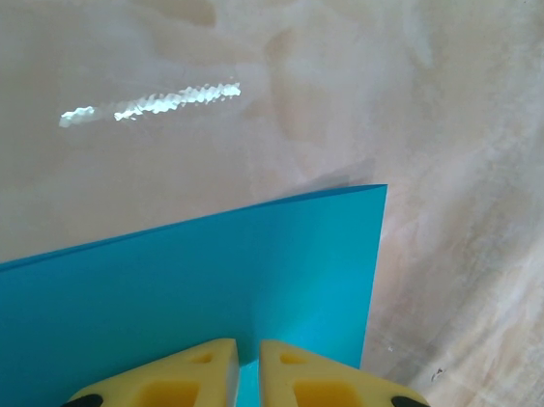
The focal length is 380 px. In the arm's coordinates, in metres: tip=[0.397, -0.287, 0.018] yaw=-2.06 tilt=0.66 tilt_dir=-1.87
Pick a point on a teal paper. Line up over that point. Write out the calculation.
Teal paper: at (46, 325)
Where the gripper would land: (244, 355)
Error right in the picture ≈ -0.041 m
Error up in the picture ≈ 0.024 m
Picture right, in the arm's axes = (cos(yaw), sin(yaw)) = (cos(-2.06), sin(-2.06)) = (-0.470, -0.883)
Picture up, in the arm's axes = (-sin(yaw), cos(yaw)) = (0.883, -0.470)
Move = error right × picture right + error up × picture up = -0.041 × (-0.470, -0.883) + 0.024 × (0.883, -0.470) = (0.040, 0.025) m
Goal = tip + move = (0.397, -0.287) + (0.040, 0.025) = (0.437, -0.262) m
Distance to move = √(0.040² + 0.025²) = 0.047 m
Lined up to begin with (within 0.02 m)? 0.047 ≥ 0.02, so no
